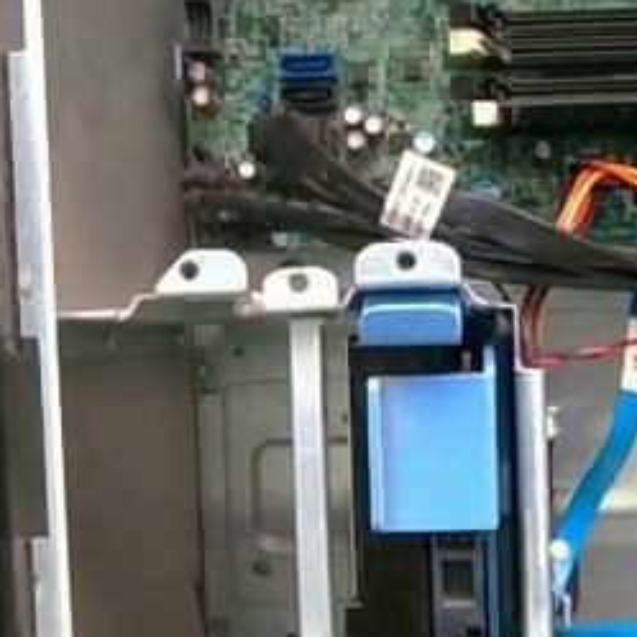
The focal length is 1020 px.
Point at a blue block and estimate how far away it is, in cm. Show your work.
Position in the image: (433, 423)
Opposite edges: (431, 376), (435, 532)
Apparent size = sqrt((435 - 431)^2 + (532 - 376)^2) = 156 px
Physical size ≈ 2.6 cm
Distance = focal length * physical size / apparent size = 1020 * 2.6 / 156 = 17.0 cm
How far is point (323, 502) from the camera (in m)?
0.172
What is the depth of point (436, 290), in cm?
16.8
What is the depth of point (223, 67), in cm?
30.3
